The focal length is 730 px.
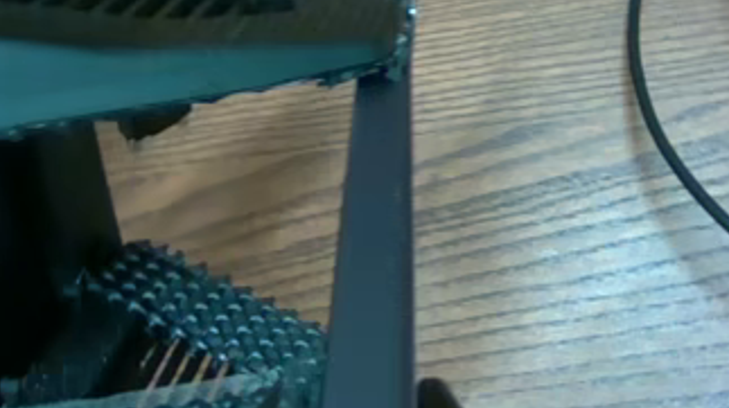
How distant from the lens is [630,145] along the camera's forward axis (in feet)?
0.95

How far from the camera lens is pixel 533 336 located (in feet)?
0.92

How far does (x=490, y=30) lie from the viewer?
323 millimetres

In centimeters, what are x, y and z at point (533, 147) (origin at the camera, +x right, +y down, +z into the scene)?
(7.0, -2.4, 30.1)

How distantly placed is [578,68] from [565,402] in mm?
136

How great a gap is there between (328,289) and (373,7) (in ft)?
0.70

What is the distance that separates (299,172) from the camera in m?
0.33

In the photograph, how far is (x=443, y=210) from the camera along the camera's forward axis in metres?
0.30

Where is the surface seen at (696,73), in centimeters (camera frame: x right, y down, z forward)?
(13.6, -5.3, 29.2)

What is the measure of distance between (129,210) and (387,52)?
27.3 centimetres

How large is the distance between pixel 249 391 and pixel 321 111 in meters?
0.20

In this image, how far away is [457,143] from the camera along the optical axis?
0.31m

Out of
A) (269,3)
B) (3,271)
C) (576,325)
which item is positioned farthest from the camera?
(576,325)

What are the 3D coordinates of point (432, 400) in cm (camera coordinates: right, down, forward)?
(0.8, 2.2, 8.5)

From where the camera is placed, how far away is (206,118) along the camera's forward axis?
34.9 centimetres

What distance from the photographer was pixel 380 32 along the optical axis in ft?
0.32

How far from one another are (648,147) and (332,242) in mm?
134

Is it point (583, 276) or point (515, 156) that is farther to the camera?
point (515, 156)

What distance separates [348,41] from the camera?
0.10 metres

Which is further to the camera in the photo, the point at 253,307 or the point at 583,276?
the point at 583,276

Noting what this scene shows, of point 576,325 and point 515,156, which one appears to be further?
point 515,156

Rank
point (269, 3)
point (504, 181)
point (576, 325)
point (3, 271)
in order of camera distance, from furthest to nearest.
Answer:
point (504, 181), point (576, 325), point (3, 271), point (269, 3)

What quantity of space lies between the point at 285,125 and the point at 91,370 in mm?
194
